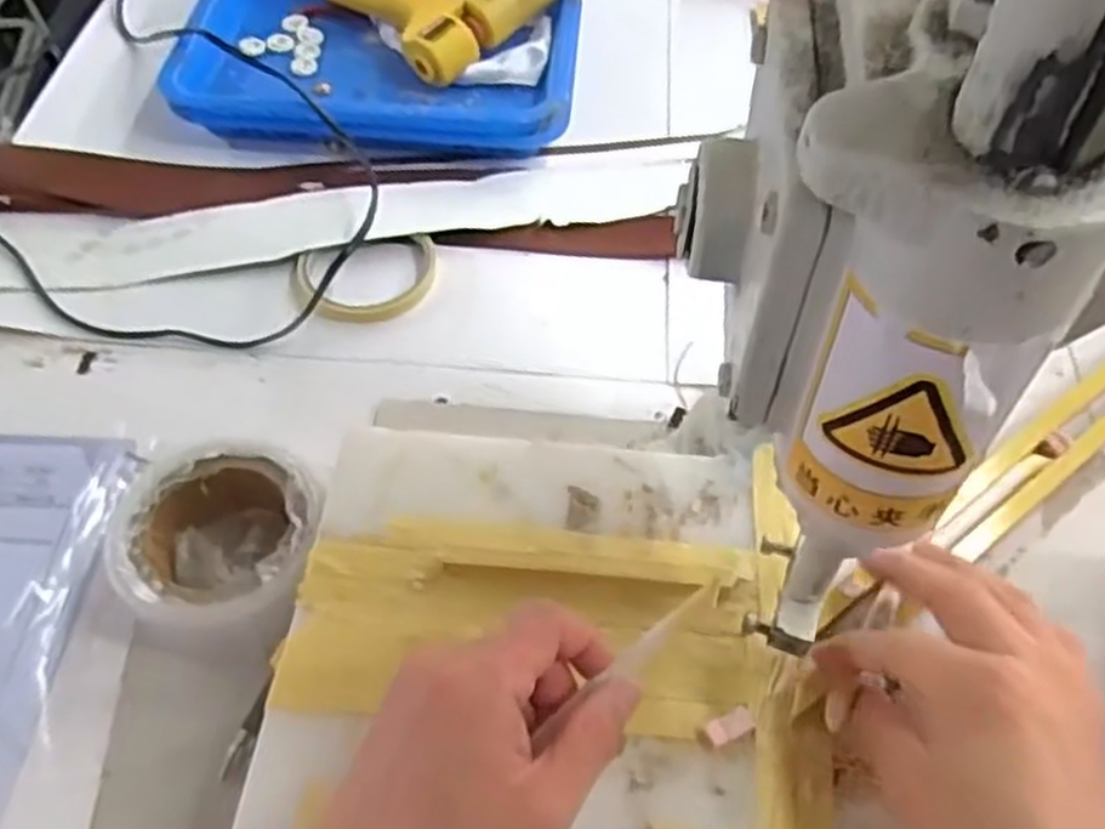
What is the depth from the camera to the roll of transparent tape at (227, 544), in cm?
48.8
